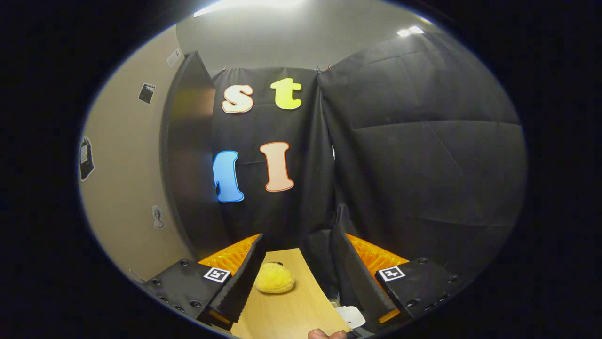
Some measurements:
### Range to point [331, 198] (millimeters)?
848 mm

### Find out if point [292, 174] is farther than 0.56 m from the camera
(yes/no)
Yes

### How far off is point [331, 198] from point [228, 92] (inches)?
37.6 in

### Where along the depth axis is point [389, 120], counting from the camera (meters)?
0.483 m

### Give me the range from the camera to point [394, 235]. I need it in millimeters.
478 mm

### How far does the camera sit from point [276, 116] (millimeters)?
843 mm

